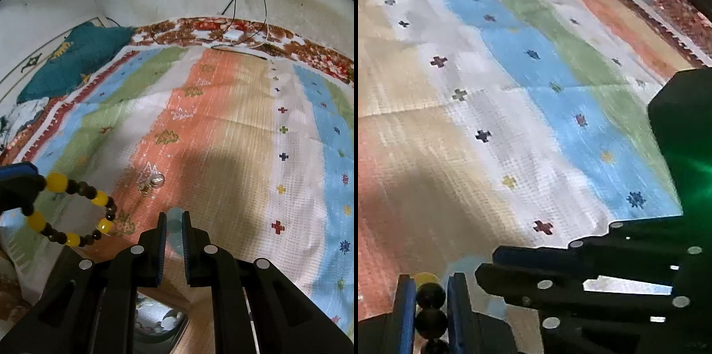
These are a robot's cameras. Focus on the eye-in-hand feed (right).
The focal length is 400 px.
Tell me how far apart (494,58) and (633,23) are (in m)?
0.474

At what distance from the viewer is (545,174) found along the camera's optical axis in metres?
0.395

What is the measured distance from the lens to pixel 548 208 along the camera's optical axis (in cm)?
37.7

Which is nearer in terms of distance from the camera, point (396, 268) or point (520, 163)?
point (396, 268)

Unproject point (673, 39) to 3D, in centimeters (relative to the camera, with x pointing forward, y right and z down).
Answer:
(87.6, 34.3, -31.9)

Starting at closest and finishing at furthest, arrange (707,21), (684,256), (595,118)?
(684,256) < (595,118) < (707,21)

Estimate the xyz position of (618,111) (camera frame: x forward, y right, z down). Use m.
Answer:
(0.536, 0.117, -0.088)

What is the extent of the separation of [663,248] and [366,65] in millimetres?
358

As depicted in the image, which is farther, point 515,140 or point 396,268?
point 515,140

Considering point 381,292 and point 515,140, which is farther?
point 515,140

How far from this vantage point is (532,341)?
0.688ft

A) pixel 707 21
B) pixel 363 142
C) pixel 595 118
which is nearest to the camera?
pixel 363 142

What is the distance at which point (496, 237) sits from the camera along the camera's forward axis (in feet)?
1.075

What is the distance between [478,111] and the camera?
417mm

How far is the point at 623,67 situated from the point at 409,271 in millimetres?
502

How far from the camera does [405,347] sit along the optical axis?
0.261 ft

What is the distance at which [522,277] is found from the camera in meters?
0.189

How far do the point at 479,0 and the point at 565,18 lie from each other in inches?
6.44

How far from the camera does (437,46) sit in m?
0.467

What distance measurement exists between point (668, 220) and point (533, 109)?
0.273 meters

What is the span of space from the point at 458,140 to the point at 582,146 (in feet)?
0.476

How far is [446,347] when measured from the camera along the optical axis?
10.5 centimetres

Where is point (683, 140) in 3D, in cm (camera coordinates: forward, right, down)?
(10.0, 4.0, -1.0)
